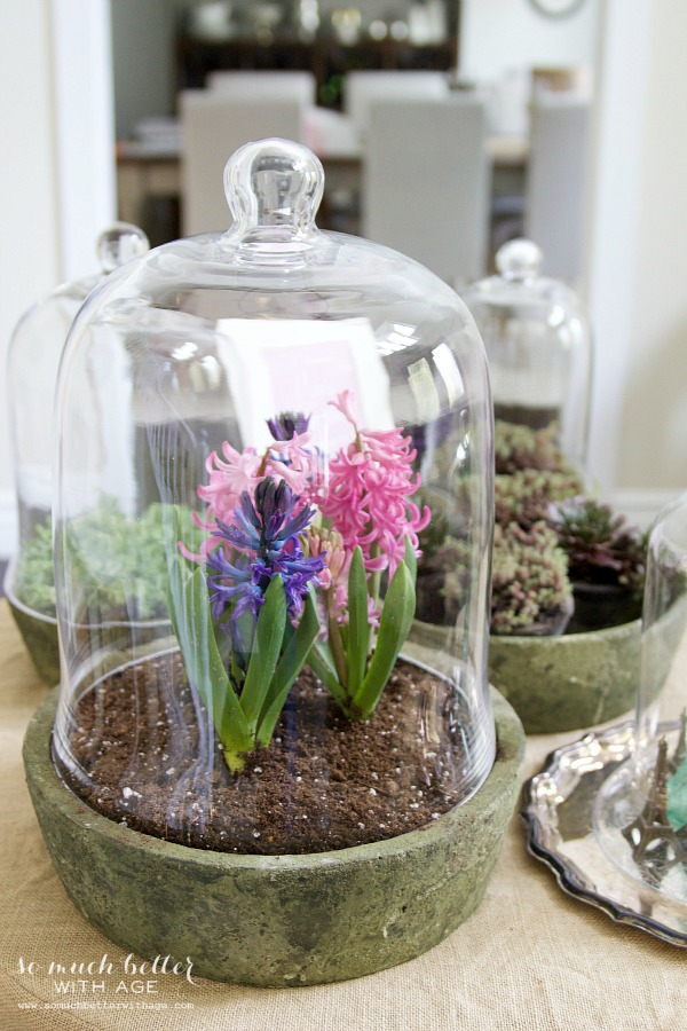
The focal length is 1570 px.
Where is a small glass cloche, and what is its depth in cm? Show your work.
Position in the image: (271, 535)
Endpoints: (271, 140), (271, 850)
Span in pixels = 850 − 140 = 710 px
Real span ≈ 39.7 cm
Distance = focal length × real span / span in pixels = 1570 × 39.7 / 710 = 87.8 cm
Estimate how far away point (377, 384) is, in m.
0.898
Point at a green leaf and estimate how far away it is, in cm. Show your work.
Position in the image: (204, 654)
Endpoints: (172, 558), (236, 750)
Span in pixels = √((236 − 172)² + (750 − 558)²) = 202 px
Real span ≈ 10.9 cm
Distance = focal length × real span / span in pixels = 1570 × 10.9 / 202 = 84.7 cm
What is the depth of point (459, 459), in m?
0.926
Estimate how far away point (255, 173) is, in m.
0.848
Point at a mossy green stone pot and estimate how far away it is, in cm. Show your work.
Position in the image: (275, 890)
Endpoints: (62, 880), (484, 883)
Span in pixels = √((484 − 62)² + (883 − 880)²) = 422 px
Real span ≈ 21.6 cm
Distance = focal length × real span / span in pixels = 1570 × 21.6 / 422 = 80.4 cm
